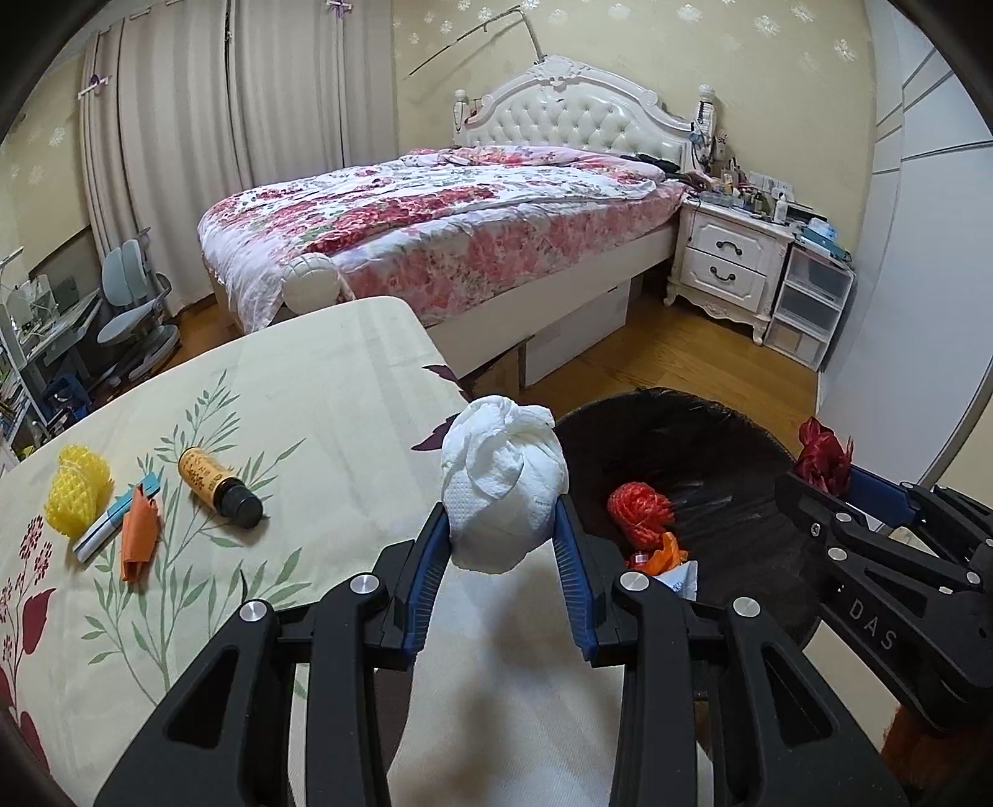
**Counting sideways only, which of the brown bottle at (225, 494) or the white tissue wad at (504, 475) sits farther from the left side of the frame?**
The white tissue wad

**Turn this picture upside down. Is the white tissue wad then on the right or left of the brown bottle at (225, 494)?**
Left

